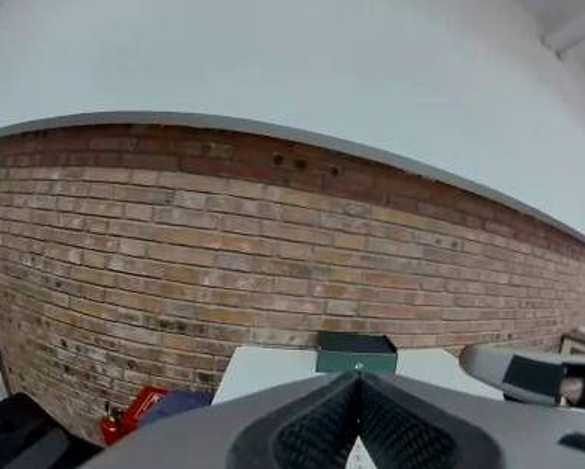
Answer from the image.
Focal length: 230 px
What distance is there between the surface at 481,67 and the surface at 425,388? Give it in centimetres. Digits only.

128.6

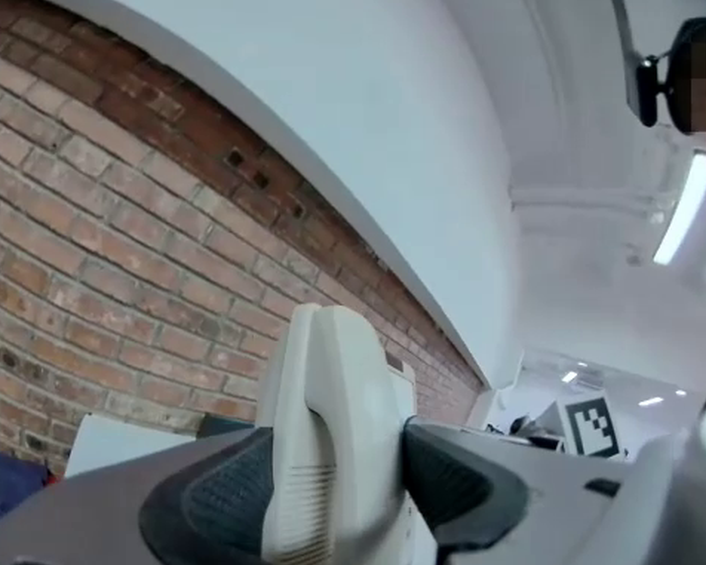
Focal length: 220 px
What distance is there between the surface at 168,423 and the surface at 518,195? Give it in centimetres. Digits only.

256.7

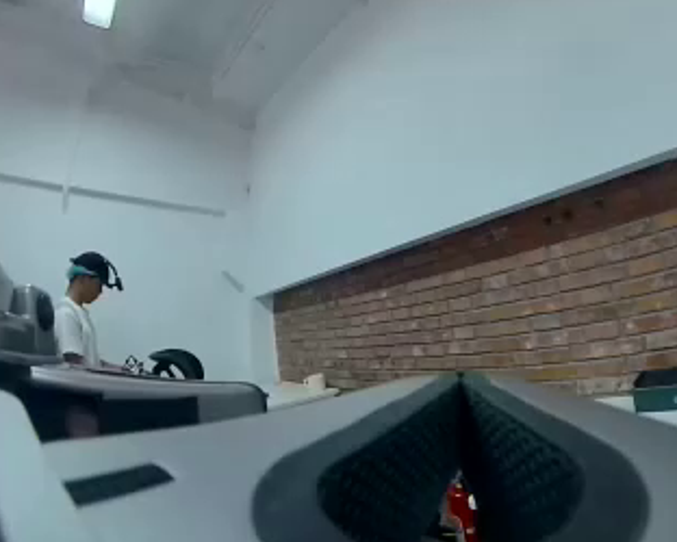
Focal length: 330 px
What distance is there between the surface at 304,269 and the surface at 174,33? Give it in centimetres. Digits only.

219.4

